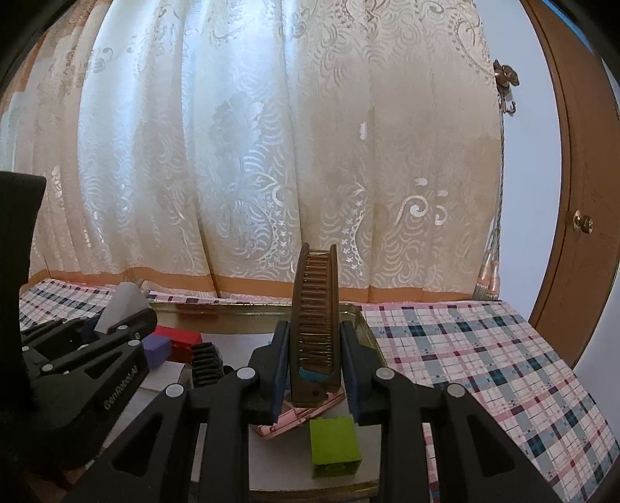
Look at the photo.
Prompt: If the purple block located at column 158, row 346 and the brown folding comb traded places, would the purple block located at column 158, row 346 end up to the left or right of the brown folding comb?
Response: Right.

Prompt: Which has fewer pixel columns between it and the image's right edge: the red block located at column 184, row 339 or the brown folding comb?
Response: The brown folding comb.

